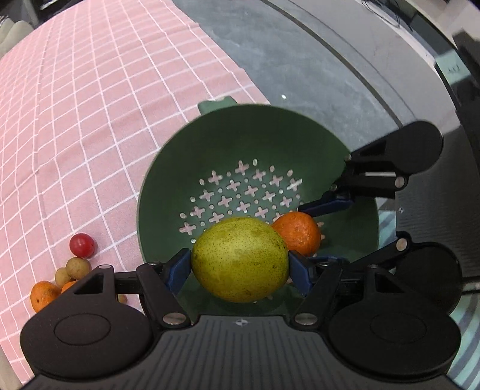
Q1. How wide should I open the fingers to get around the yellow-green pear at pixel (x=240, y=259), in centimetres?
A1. 5.8 centimetres

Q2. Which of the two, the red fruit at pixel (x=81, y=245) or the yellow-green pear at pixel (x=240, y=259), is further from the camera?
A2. the red fruit

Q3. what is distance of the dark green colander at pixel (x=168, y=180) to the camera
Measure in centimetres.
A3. 17.6 centimetres

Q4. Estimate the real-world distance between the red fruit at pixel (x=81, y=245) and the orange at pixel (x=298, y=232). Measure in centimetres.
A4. 20.6 centimetres

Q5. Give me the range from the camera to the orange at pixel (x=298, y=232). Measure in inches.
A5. 6.8 inches

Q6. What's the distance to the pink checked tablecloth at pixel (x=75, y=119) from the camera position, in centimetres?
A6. 23.7 centimetres

